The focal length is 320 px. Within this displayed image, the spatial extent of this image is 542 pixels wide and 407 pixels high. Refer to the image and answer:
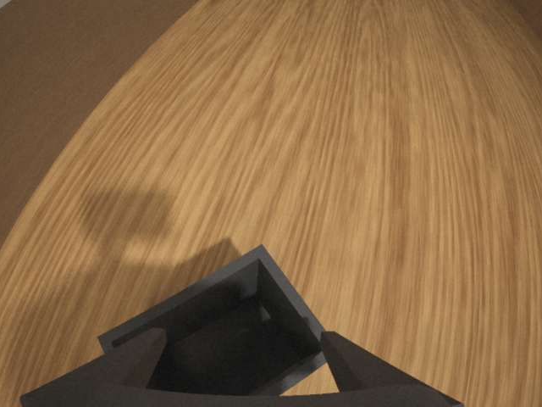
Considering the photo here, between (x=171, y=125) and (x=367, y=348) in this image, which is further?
(x=171, y=125)

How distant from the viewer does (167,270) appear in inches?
9.81

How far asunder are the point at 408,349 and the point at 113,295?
0.805ft

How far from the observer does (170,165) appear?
305 mm

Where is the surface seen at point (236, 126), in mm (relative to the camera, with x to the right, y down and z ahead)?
(-37, -83, 337)

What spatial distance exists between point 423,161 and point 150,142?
0.30 metres

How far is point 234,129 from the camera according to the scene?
0.34 metres

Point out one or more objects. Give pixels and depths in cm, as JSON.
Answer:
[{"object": "bin", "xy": [231, 332], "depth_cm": 22.4}]

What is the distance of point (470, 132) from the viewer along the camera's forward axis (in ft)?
1.20

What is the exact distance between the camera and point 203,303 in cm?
17.8

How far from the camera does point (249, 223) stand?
27.7 centimetres

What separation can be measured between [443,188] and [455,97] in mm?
191

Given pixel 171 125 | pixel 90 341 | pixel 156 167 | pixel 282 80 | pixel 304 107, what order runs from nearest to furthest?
pixel 90 341
pixel 156 167
pixel 171 125
pixel 304 107
pixel 282 80

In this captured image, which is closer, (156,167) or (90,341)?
(90,341)

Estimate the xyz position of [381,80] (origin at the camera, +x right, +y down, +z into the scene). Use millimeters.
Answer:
(155, -168, 403)

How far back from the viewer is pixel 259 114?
349 mm

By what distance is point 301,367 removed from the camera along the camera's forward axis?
0.467 feet

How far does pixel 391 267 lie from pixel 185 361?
18.6cm
